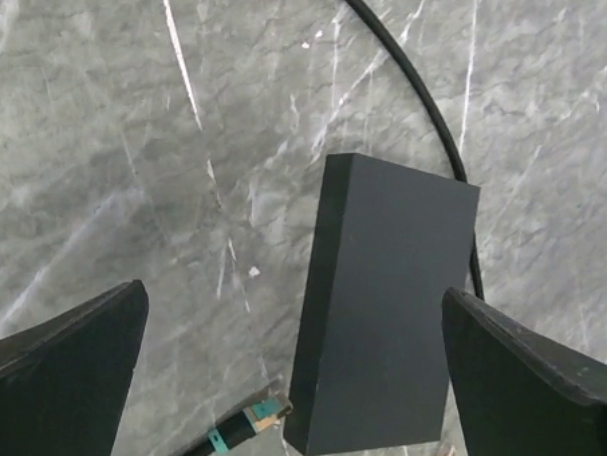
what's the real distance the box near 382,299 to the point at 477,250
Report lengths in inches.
4.1
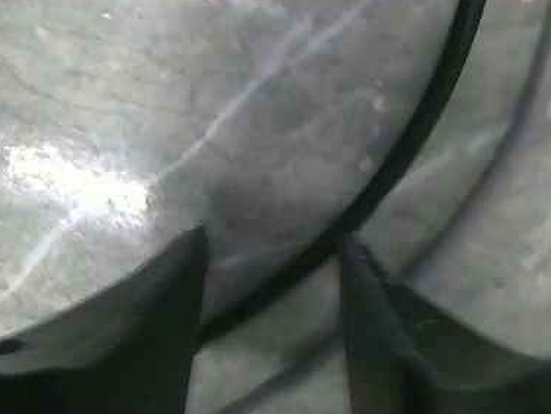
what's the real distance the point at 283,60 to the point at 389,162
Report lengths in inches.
1.5
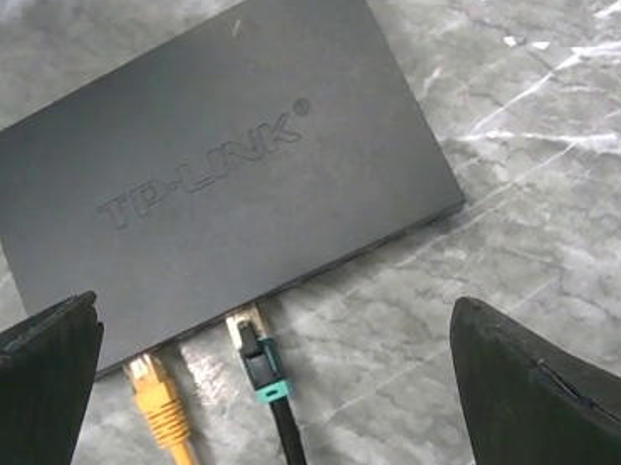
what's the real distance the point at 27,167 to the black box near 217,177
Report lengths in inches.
2.9
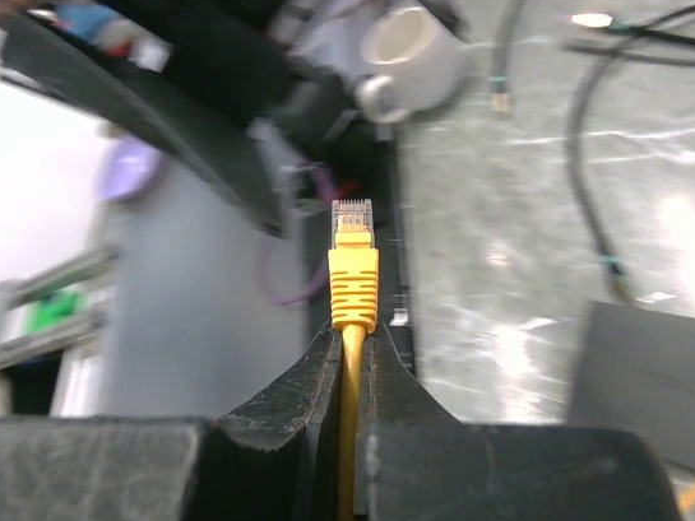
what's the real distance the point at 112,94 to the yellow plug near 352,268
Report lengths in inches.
4.7
